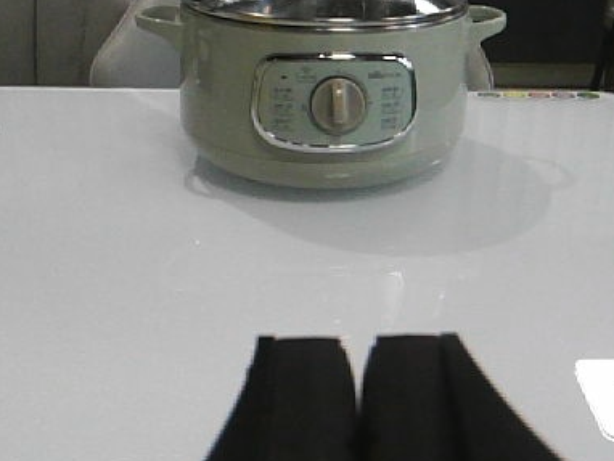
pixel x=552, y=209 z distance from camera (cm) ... 60.6
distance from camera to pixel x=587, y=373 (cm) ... 42.2
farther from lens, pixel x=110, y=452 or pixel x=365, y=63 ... pixel x=365, y=63
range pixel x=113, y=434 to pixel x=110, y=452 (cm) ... 1.1
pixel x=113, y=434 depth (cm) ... 38.7
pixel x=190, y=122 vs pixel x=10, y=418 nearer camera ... pixel x=10, y=418
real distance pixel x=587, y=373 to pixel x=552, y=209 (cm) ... 21.0
